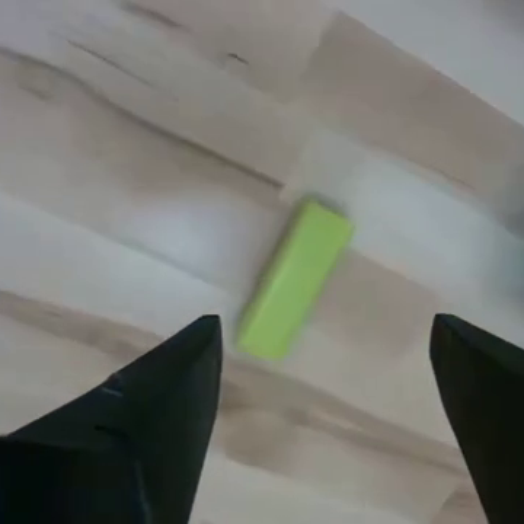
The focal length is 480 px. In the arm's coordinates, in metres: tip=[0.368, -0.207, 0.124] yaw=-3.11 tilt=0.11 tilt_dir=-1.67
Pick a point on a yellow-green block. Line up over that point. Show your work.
Yellow-green block: at (316, 240)
Going straight down, the gripper lands at: (312, 236)
Offset right in the picture ≈ 0.001 m
Offset up in the picture ≈ -0.002 m
Picture right, in the arm's axes = (cos(yaw), sin(yaw)) = (cos(-3.11), sin(-3.11)) = (-1.000, -0.032)
Picture up, in the arm's axes = (-sin(yaw), cos(yaw)) = (0.032, -1.000)
Move = offset right × picture right + offset up × picture up = 0.001 × (-1.000, -0.032) + (-0.002) × (0.032, -1.000) = (-0.001, 0.002) m
Target = tip + move = (0.368, -0.207) + (-0.001, 0.002) = (0.367, -0.205) m
Length of the move = √((-0.001)² + 0.002²) = 0.002 m
Lined up already (within 0.02 m)? 0.002 < 0.02, so yes
